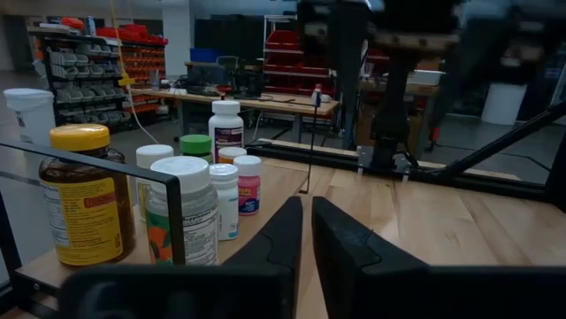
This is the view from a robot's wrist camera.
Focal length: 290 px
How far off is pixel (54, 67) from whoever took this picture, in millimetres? In camera coordinates, pixel (54, 67) has a depth of 3338mm.
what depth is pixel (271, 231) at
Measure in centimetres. In this image, the depth of pixel (271, 231) is roughly 7.5cm.
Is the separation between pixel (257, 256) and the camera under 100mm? Yes
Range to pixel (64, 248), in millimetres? The distance between the lens and pixel (64, 248) is 273mm.
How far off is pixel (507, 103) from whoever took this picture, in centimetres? In this image, the depth of pixel (507, 103) is roughly 412.4cm.
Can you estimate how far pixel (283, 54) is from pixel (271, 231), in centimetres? A straight line from pixel (271, 231) to pixel (283, 54) would be 415.8cm long.
